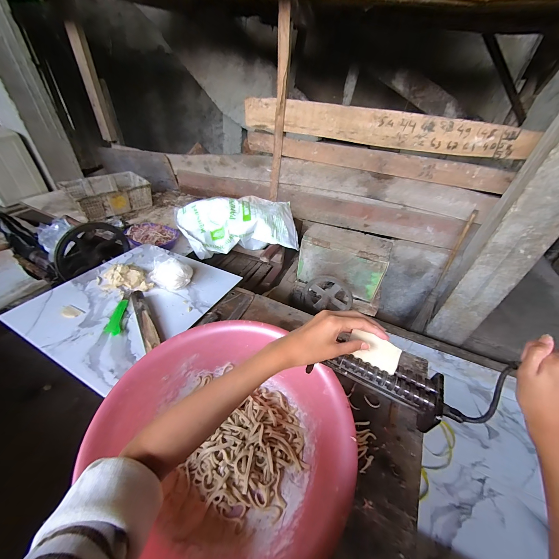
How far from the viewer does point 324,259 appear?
3.372 feet

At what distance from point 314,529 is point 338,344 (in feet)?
0.815

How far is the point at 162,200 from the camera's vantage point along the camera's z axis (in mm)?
1873

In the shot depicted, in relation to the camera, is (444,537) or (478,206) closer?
(444,537)

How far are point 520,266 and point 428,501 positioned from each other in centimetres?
119.5

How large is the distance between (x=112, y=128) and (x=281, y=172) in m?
1.523

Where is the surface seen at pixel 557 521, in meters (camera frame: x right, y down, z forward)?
(0.273, 0.238, 0.238)

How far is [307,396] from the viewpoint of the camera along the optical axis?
510 millimetres

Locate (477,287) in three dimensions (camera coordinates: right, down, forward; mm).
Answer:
(1151, 46, 1410)

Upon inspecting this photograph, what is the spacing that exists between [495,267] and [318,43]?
7.184 feet

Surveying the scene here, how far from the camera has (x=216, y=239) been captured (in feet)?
4.456

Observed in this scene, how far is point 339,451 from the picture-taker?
0.379 m

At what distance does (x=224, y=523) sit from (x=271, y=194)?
1717 mm

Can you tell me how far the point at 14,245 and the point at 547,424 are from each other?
174.4cm

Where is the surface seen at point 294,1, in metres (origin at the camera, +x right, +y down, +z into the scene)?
(0.073, -1.348, 1.178)

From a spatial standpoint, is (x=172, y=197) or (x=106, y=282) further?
(x=172, y=197)

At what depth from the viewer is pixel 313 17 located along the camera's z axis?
187.6cm

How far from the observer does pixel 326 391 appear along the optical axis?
18.23 inches

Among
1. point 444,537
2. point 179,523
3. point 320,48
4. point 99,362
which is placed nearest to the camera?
point 179,523

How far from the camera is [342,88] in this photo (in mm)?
2271

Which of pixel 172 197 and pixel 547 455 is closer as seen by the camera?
pixel 547 455

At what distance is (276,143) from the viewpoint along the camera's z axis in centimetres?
157.1

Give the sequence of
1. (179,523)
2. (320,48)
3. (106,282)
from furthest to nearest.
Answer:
(320,48) → (106,282) → (179,523)
